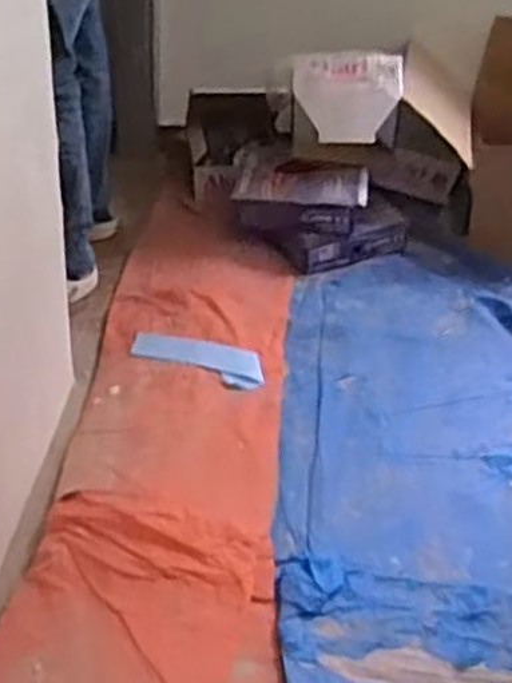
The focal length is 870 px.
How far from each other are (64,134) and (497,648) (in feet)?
3.581

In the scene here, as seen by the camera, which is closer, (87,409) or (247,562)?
(247,562)

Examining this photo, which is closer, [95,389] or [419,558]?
[419,558]

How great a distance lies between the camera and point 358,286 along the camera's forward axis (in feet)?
5.949

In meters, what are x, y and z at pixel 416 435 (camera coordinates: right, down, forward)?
(0.271, 0.159, 1.482)

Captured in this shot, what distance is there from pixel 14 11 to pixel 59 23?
48.5cm

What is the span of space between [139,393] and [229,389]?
0.520 feet

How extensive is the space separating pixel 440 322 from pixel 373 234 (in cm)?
27.6

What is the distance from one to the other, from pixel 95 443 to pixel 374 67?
1.010 metres

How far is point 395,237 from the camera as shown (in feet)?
6.210

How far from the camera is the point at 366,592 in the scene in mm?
1197

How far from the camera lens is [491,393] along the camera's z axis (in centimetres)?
157.9

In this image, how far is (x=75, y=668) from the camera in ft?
3.389

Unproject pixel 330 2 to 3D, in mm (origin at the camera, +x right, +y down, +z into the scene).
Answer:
(178, -814, 2104)

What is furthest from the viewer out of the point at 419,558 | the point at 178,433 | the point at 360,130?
the point at 360,130

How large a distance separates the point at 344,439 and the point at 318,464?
0.077m

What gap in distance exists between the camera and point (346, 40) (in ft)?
7.028

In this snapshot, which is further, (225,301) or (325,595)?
(225,301)

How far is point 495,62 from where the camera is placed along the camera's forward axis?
2052 mm

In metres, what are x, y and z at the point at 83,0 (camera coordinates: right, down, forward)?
(-0.310, -0.612, 1.550)

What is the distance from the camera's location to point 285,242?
1838mm

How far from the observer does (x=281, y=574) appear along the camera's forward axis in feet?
3.902

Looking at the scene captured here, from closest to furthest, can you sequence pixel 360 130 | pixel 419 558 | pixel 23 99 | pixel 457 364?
pixel 23 99
pixel 419 558
pixel 457 364
pixel 360 130
